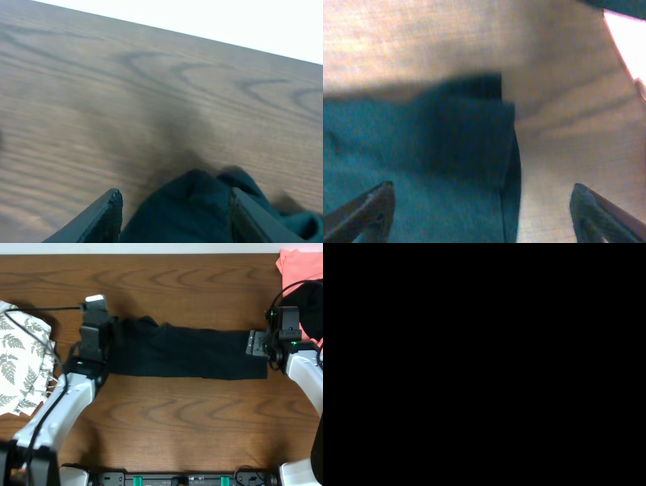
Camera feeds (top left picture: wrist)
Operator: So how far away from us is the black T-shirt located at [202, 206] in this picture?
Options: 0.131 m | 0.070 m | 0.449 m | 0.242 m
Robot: 0.242 m
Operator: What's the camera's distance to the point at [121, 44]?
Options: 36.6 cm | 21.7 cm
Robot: 36.6 cm
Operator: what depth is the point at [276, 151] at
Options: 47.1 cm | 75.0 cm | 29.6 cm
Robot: 29.6 cm
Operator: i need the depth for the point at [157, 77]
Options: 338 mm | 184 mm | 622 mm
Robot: 338 mm
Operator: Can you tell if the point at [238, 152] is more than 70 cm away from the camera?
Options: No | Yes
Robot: No
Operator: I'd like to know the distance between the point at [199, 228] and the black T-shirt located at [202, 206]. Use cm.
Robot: 2.3 cm.
